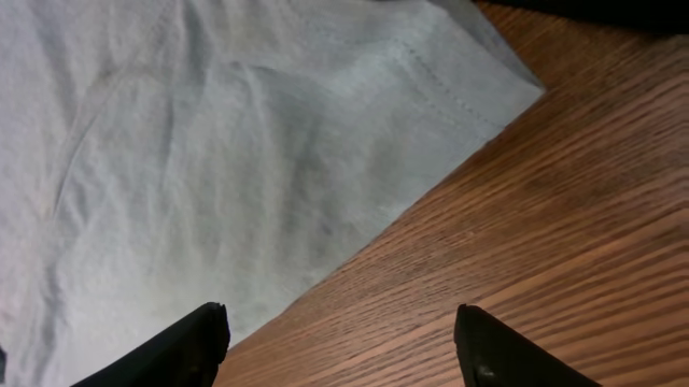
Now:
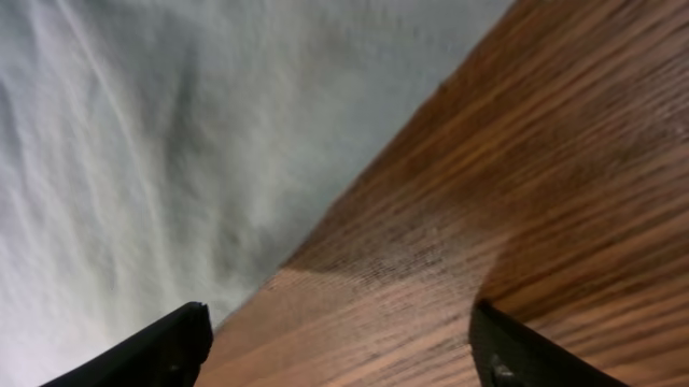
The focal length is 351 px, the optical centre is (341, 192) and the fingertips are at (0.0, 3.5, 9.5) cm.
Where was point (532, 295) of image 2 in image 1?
[534, 282]
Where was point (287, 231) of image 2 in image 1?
[371, 227]
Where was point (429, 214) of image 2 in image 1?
[468, 222]
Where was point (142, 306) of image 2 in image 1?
[236, 280]
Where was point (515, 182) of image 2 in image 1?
[528, 204]
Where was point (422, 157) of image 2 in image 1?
[468, 184]
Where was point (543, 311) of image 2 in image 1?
[542, 294]
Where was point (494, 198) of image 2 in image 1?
[514, 214]
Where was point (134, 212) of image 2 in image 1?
[250, 208]
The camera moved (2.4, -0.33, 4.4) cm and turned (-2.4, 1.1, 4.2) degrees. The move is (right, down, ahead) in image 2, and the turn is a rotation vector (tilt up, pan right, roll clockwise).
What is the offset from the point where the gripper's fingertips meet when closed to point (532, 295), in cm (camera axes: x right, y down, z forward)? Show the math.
Match in image 1: (534, 282)
Lens distortion: small
Corrected for the turn = (534, 282) rotated by (2.4, -1.1, -4.2) degrees = (529, 252)
Shift in y = 252 - 295 = -43 px
Pixels from centre = 252 - 192 = 60 px
Depth = (focal length × move down - pixels from centre × move ahead) / shift = (351 × (-0.33) - 60 × 4.4) / (-43) = (-115.83 - 264) / (-43) = -379.83 / (-43) = 8.8 cm
Right of the camera = (x - centre x) × depth / focal length = (532 - 341) × 8.8 / 351 = 4.8 cm
Down from the camera = (y - centre y) × depth / focal length = (295 - 192) × 8.8 / 351 = 2.6 cm
From the fingertips = (right, down, depth) - fingertips = (4.8, 2.6, 8.8) - (0.0, 3.5, 9.5) = (4.8, -0.9, -0.7) cm
Would the fingertips close on that exact spot? maybe
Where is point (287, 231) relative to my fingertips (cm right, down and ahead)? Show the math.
Match in image 1: (371, 227)
Lens distortion: small
Corrected for the turn = (371, 227) rotated by (2.4, -1.1, -4.2) degrees = (366, 210)
Shift in x = 366 - 287 = 79 px
Pixels from centre = 366 - 341 = 25 px
Depth = (focal length × move right - pixels from centre × move ahead) / shift = (351 × 2.4 - 25 × 4.4) / 79 = (842.4 - 110) / 79 = 732.4 / 79 = 9.3 cm
Right of the camera = (x - centre x) × depth / focal length = (287 - 341) × 9.3 / 351 = -1.4 cm
Down from the camera = (y - centre y) × depth / focal length = (231 - 192) × 9.3 / 351 = 1.0 cm
From the fingertips = (right, down, depth) - fingertips = (-1.4, 1.0, 9.3) - (0.0, 3.5, 9.5) = (-1.4, -2.5, -0.2) cm
Would the fingertips close on that exact spot? no
